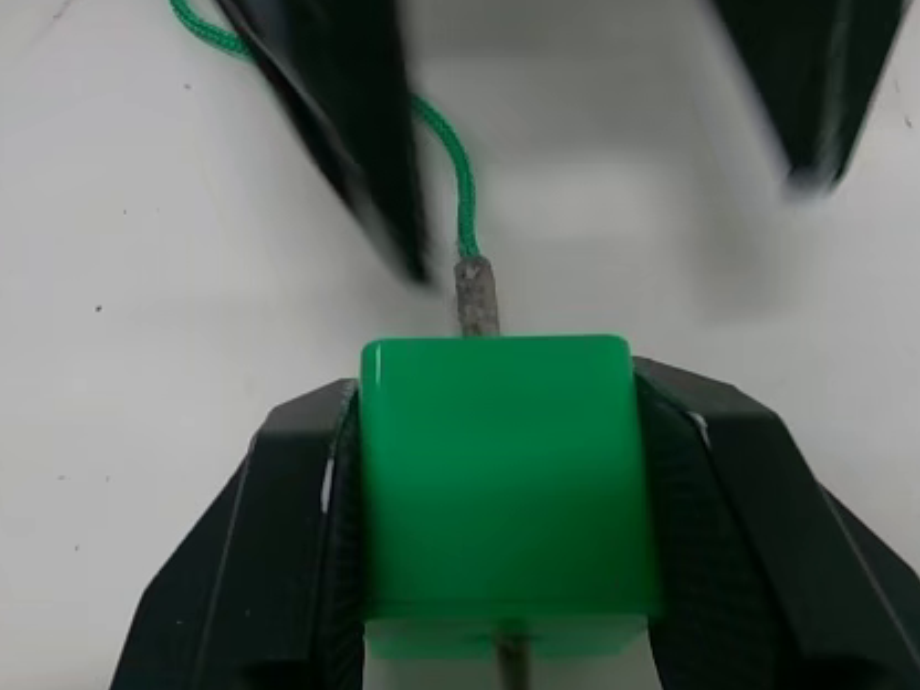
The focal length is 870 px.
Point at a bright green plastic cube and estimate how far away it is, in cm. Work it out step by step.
Location: (503, 441)
Opposite edges: (365, 500), (643, 493)
Span in pixels = √((643 − 365)² + (500 − 493)²) = 278 px
True span ≈ 2.6 cm
Depth = focal length × true span / span in pixels = 870 × 2.6 / 278 = 8.1 cm
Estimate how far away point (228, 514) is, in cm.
7.0
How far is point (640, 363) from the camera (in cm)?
9.2
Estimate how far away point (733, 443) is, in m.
0.072
